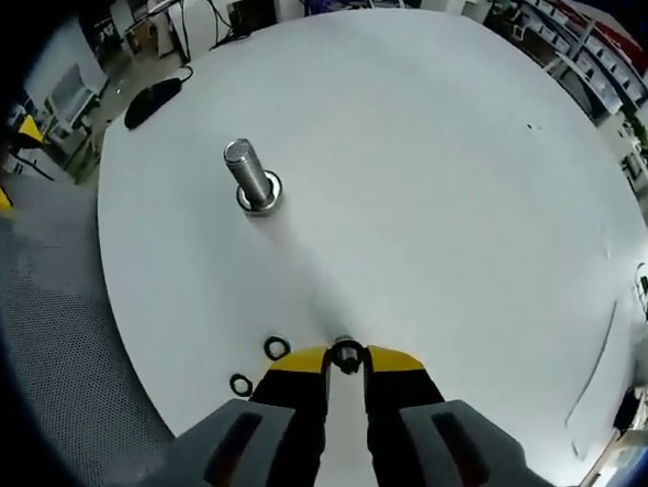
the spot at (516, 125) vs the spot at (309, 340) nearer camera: spot at (309, 340)
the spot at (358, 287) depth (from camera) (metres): 0.161
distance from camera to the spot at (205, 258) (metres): 0.172
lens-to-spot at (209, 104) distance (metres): 0.232
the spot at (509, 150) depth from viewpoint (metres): 0.199
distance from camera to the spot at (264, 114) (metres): 0.217
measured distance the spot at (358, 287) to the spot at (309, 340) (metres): 0.051
